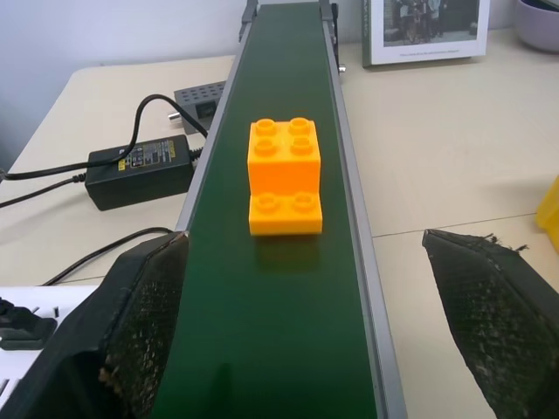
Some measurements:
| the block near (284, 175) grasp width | 32 millimeters |
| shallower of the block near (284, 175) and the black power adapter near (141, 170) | the block |
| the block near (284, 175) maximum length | 54 millimeters |
